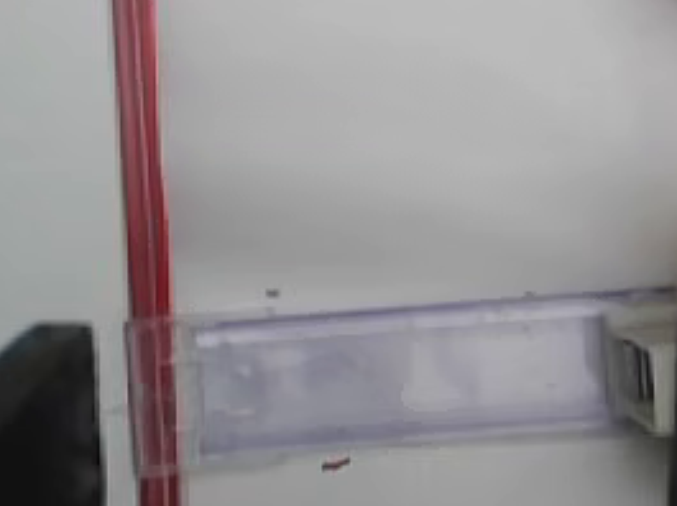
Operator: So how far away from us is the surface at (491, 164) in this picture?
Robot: ~0.32 m
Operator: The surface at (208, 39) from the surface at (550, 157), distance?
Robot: ~0.09 m
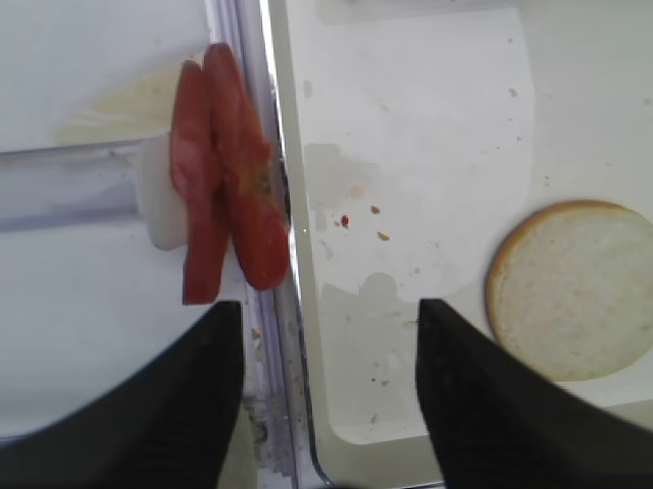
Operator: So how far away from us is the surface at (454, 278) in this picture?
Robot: ~0.25 m
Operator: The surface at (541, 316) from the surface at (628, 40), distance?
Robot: ~0.13 m
